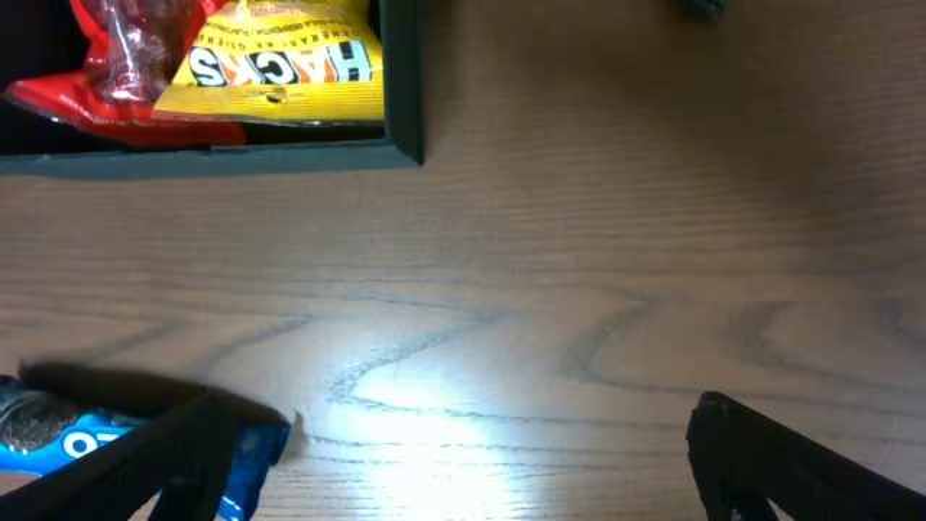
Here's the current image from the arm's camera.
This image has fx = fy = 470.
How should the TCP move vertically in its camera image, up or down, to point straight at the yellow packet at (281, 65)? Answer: Up.
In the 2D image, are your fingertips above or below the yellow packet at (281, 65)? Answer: Below.
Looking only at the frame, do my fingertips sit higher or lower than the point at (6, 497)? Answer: Higher.
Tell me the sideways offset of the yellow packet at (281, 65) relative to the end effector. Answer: 8.3 centimetres left.
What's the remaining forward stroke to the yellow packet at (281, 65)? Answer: Approx. 16.2 centimetres.
